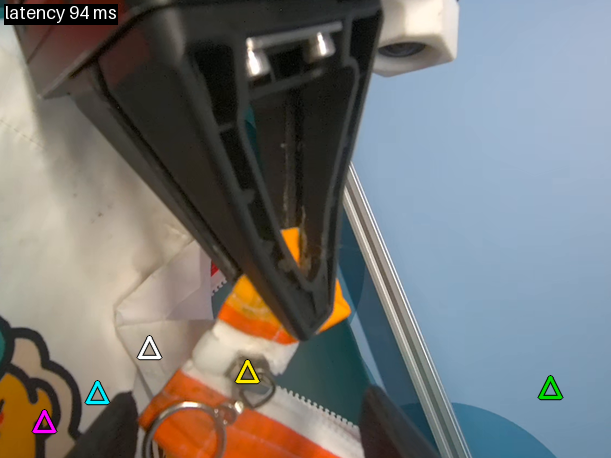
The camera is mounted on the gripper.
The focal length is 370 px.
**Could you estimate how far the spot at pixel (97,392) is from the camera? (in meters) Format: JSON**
{"estimate_m": 0.130}

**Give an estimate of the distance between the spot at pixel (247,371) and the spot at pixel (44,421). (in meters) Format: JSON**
{"estimate_m": 0.069}

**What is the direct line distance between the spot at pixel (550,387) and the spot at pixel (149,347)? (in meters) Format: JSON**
{"estimate_m": 0.509}

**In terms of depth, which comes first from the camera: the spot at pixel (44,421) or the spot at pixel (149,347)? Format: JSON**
{"estimate": "spot at pixel (44,421)"}

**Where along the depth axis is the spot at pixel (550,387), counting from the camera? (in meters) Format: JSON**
{"estimate_m": 0.500}

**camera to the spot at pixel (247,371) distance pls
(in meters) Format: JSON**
{"estimate_m": 0.109}

